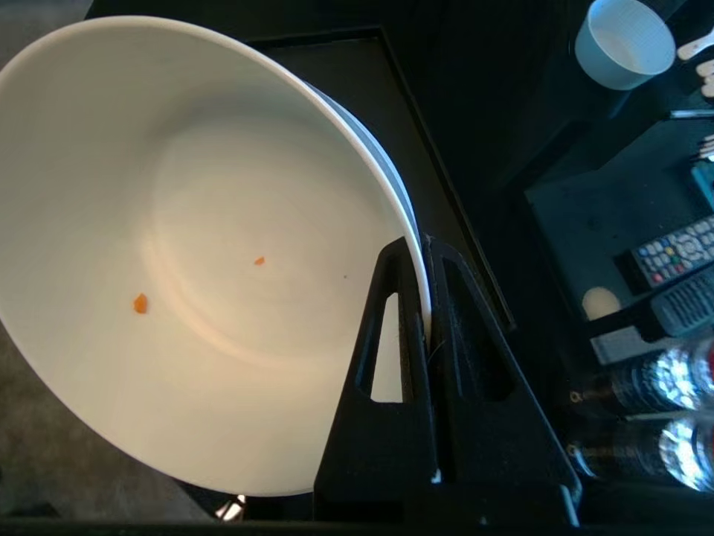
**Question:** how far away is the spot at (656, 42) from the camera in this shot
[inches] No need to be exact.
**Answer:** 23 inches

**Question:** Say the depth of the spot at (670, 301). [inches] No need to be exact.
**Answer:** 19 inches

**Question:** What distance separates the spot at (415, 145) from the camera, in inches? No need to be exact.
**Answer:** 20 inches

**Question:** Please report the distance between the lens and the spot at (658, 77). [inches] No need to be exact.
**Answer:** 24 inches

**Question:** What's the z-distance of the spot at (622, 135) from the camera, in inches? No need to be exact.
**Answer:** 23 inches

**Question:** How far away does the spot at (566, 157) sit from the point where this was shot, in inches? No need to be exact.
**Answer:** 21 inches

**Question:** Give me the range from the camera to the spot at (687, 339). [inches] No need to be exact.
**Answer:** 19 inches

